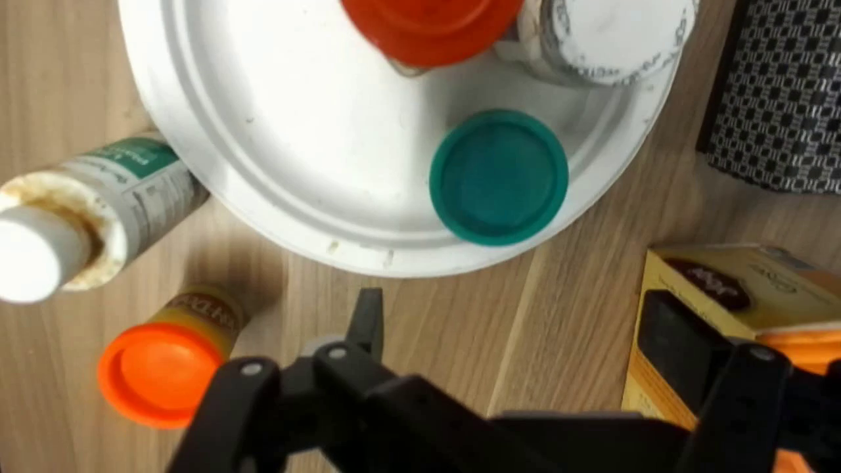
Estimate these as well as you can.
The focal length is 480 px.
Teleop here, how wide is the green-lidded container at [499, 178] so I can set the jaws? 5.0 cm
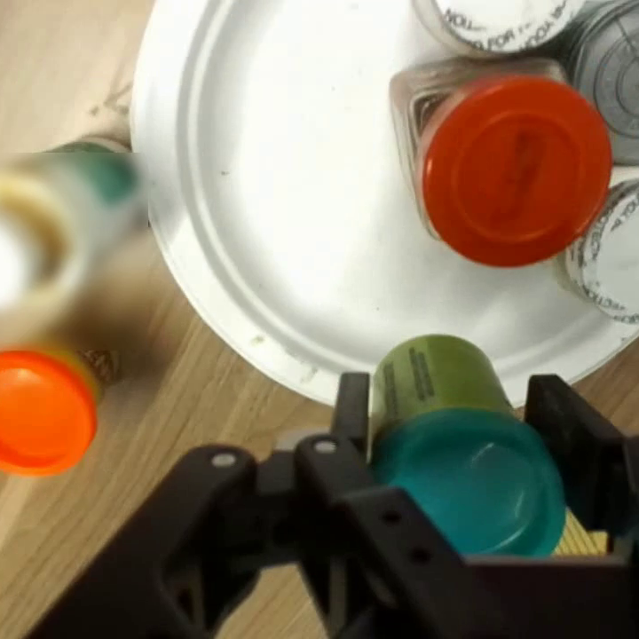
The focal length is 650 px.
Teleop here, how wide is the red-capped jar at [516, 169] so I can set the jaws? 4.3 cm
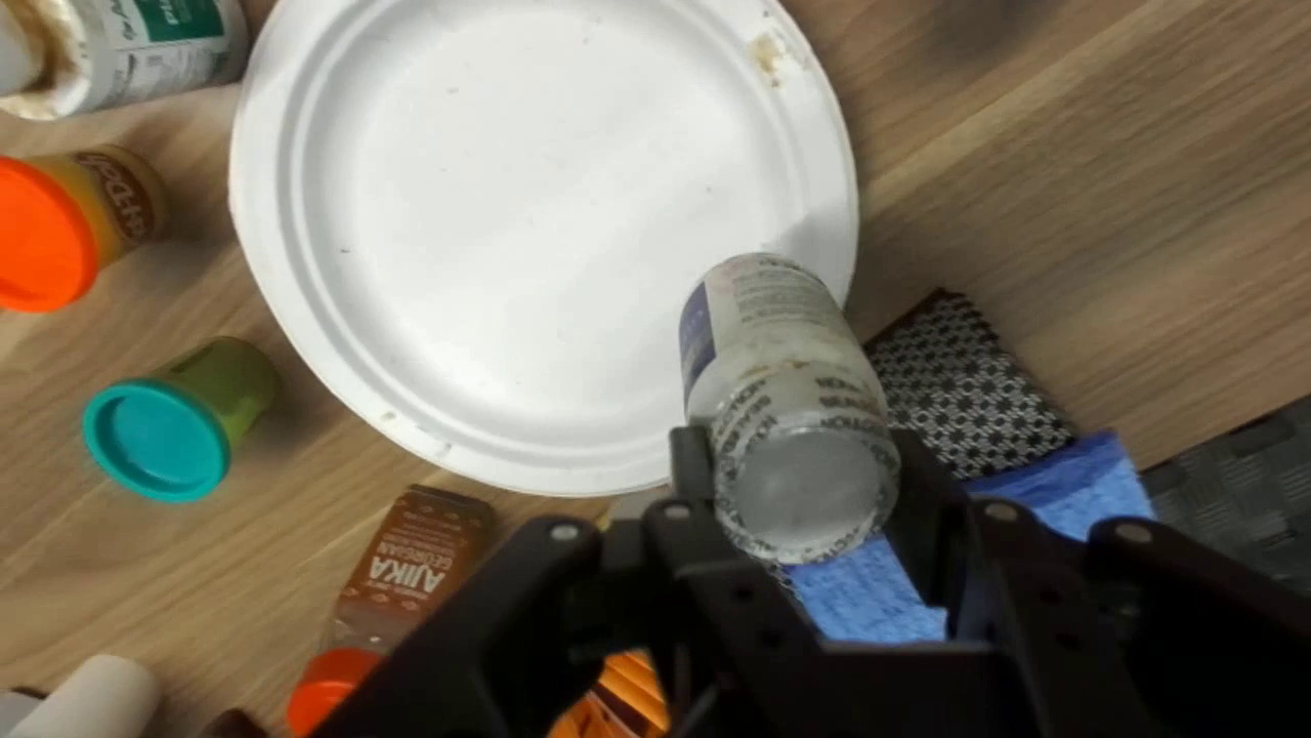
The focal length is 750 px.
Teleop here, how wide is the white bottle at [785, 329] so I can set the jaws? 3.8 cm
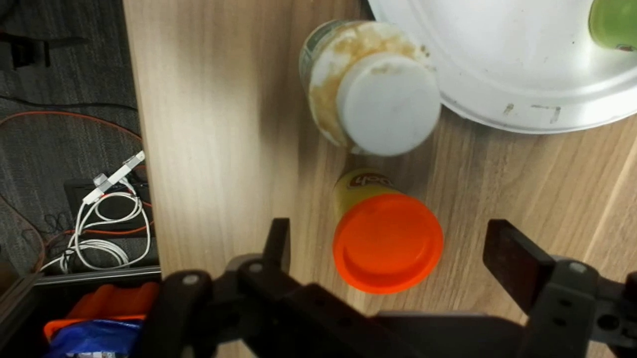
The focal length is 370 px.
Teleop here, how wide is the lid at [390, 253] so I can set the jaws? 5.0 cm
